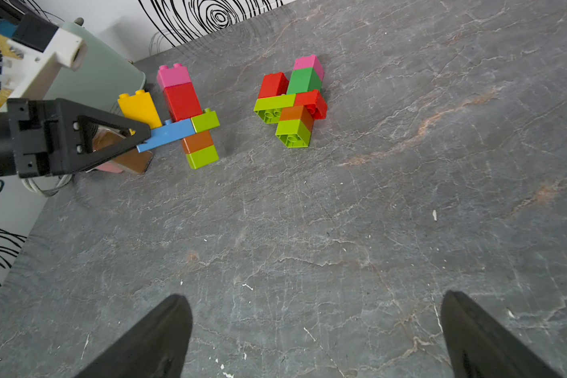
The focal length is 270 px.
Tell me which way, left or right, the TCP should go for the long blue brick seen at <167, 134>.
I'd say left.
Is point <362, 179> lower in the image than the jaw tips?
No.
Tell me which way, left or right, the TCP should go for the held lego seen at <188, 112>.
I'd say left.
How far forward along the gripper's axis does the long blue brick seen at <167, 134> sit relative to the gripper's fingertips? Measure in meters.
0.228 m.
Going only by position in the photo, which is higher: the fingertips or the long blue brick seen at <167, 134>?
In the photo, the long blue brick seen at <167, 134> appears higher than the fingertips.
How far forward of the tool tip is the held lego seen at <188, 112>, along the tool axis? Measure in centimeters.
That'd be 25.0 cm.
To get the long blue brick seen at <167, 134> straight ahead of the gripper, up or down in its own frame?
Move the gripper down.
